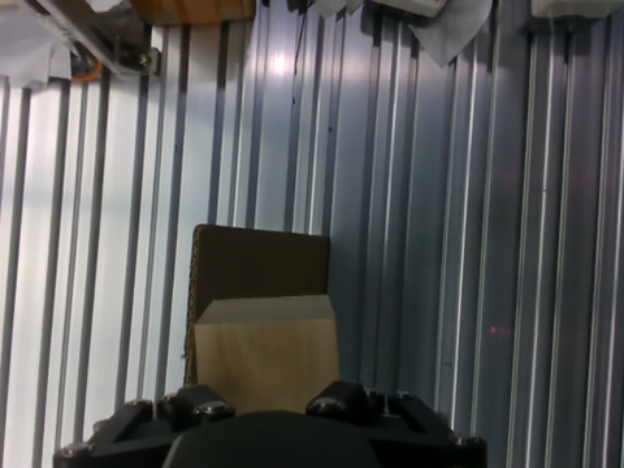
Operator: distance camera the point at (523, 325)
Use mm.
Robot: 625 mm
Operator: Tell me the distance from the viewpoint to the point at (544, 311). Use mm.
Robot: 626 mm
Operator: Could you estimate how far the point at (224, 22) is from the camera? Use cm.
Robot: 60.9 cm
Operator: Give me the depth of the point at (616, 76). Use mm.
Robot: 632 mm
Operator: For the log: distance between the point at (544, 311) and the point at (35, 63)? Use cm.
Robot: 57.3 cm
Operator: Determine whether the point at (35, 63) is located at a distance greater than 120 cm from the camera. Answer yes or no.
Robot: no
